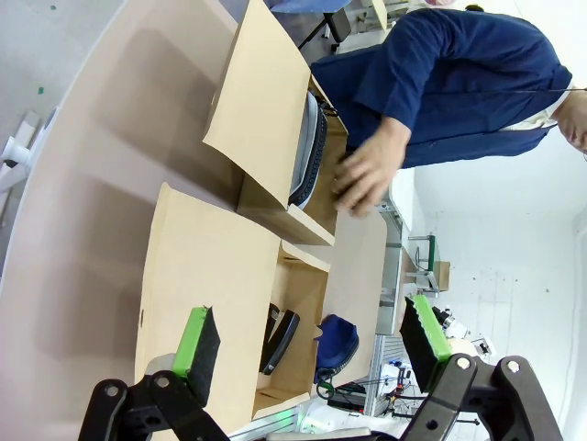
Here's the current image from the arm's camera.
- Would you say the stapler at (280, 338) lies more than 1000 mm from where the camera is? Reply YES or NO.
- NO
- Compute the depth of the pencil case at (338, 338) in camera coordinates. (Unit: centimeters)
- about 73.5 cm
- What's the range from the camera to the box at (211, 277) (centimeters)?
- about 31.9 cm
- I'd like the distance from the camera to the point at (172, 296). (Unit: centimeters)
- about 27.3 cm
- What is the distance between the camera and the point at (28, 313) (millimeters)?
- about 220 mm
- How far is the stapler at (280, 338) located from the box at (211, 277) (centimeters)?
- about 25.4 cm
